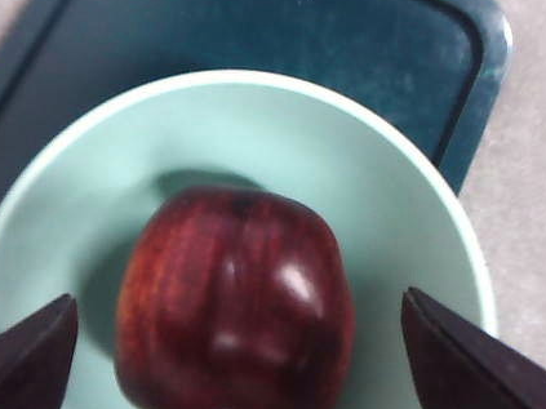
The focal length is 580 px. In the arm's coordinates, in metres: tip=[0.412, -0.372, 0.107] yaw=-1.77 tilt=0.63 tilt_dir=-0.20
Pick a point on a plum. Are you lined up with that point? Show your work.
Plum: pixel (235, 310)
Spot straight below the gripper: (247, 310)
Gap right in the picture ≈ -0.003 m
Gap up in the picture ≈ 0.000 m
Picture right, in the arm's axes = (cos(yaw), sin(yaw)) = (cos(-1.77), sin(-1.77)) = (-0.198, -0.980)
Picture up, in the arm's axes = (-sin(yaw), cos(yaw)) = (0.980, -0.198)
Move = gap right × picture right + gap up × picture up = -0.003 × (-0.198, -0.980) + 0.000 × (0.980, -0.198) = (0.001, 0.003) m
Target = tip + move = (0.412, -0.372) + (0.001, 0.003) = (0.413, -0.369) m
Length of the move = √(0.001² + 0.003²) = 0.003 m
Lined up (within 0.02 m)? 0.003 < 0.02, so yes
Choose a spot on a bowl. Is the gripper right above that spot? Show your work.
Bowl: pixel (40, 230)
Spot straight below the gripper: (247, 310)
Gap right in the picture ≈ -0.056 m
Gap up in the picture ≈ 0.022 m
Picture right, in the arm's axes = (cos(yaw), sin(yaw)) = (cos(-1.77), sin(-1.77)) = (-0.198, -0.980)
Picture up, in the arm's axes = (-sin(yaw), cos(yaw)) = (0.980, -0.198)
Move = gap right × picture right + gap up × picture up = -0.056 × (-0.198, -0.980) + 0.022 × (0.980, -0.198) = (0.033, 0.051) m
Target = tip + move = (0.412, -0.372) + (0.033, 0.051) = (0.445, -0.321) m
Length of the move = √(0.033² + 0.051²) = 0.061 m
Lined up (within 0.02 m)? 0.061 ≥ 0.02, so no
